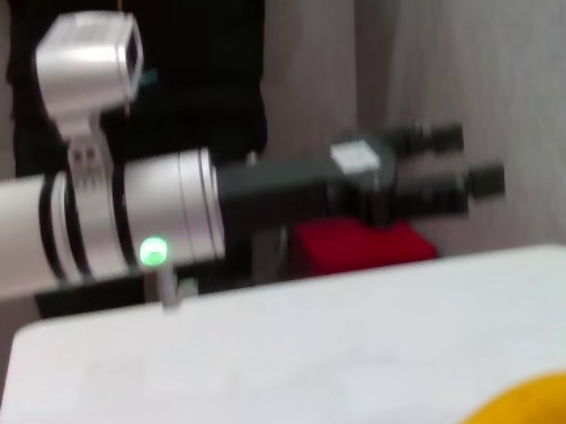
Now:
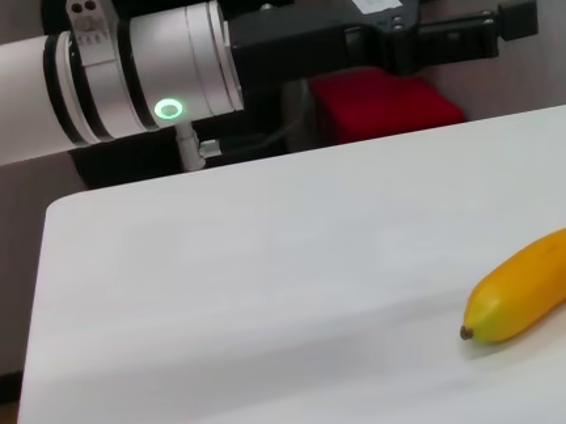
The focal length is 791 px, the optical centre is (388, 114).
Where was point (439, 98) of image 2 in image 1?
[412, 234]
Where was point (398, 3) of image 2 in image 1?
[377, 160]
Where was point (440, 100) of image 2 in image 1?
[413, 235]
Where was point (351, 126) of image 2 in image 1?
[324, 260]
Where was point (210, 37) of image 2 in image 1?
[200, 185]
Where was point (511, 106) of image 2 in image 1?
[483, 246]
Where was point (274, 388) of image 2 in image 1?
out of view
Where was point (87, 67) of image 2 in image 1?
[80, 209]
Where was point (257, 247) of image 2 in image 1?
[225, 389]
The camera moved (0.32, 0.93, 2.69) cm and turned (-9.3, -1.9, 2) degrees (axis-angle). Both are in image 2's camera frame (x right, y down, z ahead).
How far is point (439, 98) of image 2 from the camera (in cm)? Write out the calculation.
Match in image 1: (412, 234)
Lens distortion: small
With the camera's turn undone = (412, 234) rotated by (9.3, 1.9, -2) degrees = (440, 103)
Shift in y = 103 − 98 = 5 px, too small to triangulate
Estimated depth ≈ 136.3 cm
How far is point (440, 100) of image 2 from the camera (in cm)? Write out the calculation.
Match in image 1: (413, 235)
Lens distortion: small
With the camera's turn undone = (413, 235) rotated by (9.3, 1.9, -2) degrees = (441, 104)
Shift in y = 104 − 100 = 4 px, too small to triangulate
Estimated depth ≈ 135.5 cm
